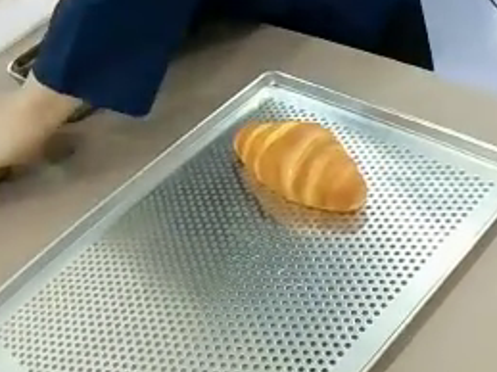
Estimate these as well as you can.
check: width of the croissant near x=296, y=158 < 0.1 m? yes
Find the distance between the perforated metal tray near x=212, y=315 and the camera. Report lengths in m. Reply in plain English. From the viewpoint of this photo, the perforated metal tray near x=212, y=315 is 0.508 m away.
